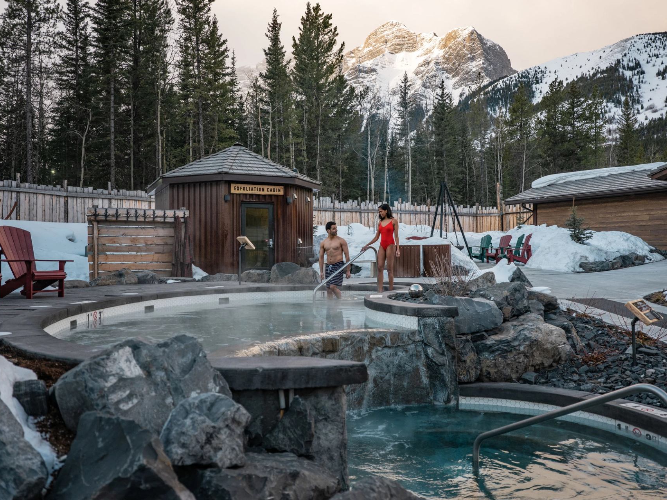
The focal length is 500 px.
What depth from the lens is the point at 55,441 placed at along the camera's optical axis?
6.97ft

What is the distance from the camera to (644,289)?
9.59m

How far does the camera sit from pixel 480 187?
42.2m

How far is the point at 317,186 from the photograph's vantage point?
15344 millimetres

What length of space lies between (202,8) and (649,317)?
88.7 feet

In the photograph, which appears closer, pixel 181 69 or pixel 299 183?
pixel 299 183

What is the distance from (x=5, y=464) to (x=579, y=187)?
21.4 metres

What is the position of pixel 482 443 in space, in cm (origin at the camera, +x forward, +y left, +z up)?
(415, -125, -161)

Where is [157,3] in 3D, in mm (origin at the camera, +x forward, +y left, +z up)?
(26707, 9482, 13271)

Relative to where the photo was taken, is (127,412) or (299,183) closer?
(127,412)

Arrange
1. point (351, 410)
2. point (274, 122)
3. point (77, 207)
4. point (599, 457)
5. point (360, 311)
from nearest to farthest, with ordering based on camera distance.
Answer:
point (599, 457)
point (351, 410)
point (360, 311)
point (77, 207)
point (274, 122)

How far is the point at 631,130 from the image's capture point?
39.0 m

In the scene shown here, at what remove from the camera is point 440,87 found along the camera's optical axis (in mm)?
41309

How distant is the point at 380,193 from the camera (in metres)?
37.1

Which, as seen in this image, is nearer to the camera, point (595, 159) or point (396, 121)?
point (595, 159)

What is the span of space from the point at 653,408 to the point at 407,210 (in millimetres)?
19627

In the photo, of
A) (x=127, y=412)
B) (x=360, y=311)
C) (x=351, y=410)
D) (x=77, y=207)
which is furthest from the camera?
(x=77, y=207)

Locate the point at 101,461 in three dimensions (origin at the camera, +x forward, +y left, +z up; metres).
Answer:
(1.82, 0.84, -0.76)

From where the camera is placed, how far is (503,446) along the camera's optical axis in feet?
13.4

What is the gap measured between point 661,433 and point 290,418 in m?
3.03

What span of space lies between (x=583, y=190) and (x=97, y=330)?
18.8 meters

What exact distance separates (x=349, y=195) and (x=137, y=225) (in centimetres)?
2509

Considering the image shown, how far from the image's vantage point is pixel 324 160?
32062 mm
